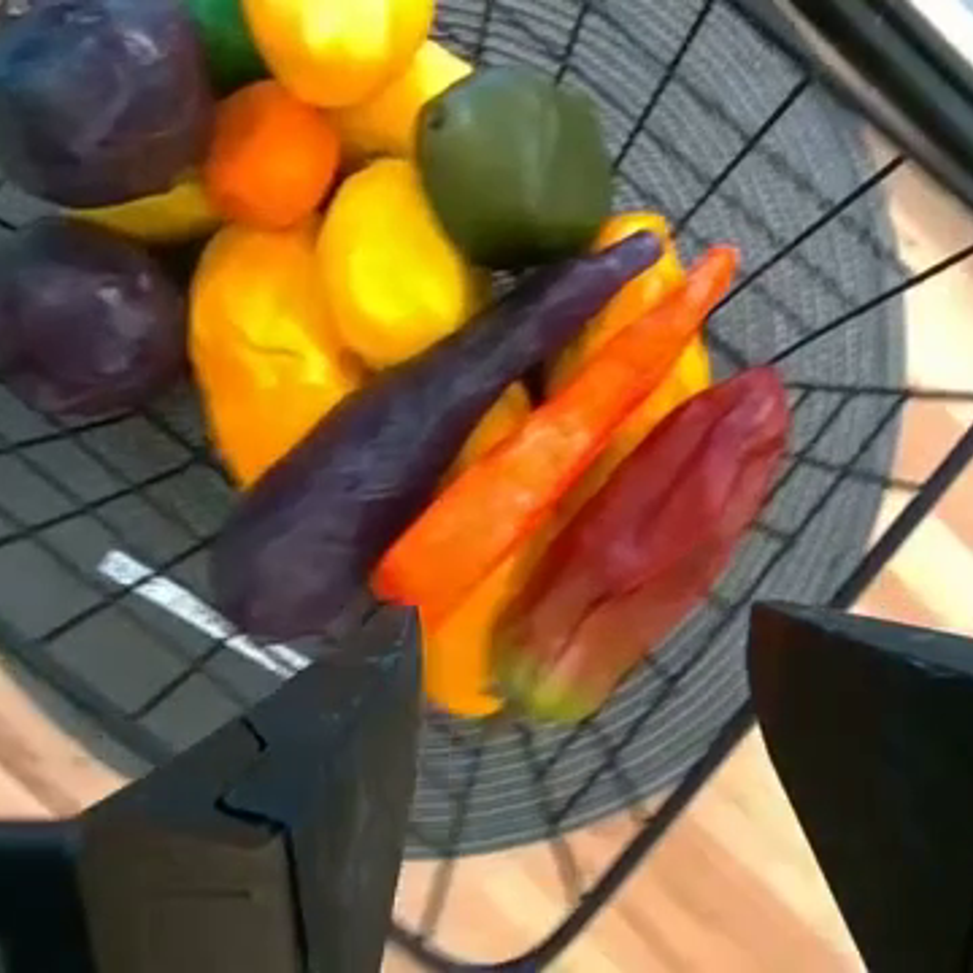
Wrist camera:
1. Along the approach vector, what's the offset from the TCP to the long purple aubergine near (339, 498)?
12.5 centimetres
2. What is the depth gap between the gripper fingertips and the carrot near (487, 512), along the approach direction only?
13.0 centimetres
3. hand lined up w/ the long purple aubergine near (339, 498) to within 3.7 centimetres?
No
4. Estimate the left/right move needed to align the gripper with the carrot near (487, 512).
1.6 centimetres to the left
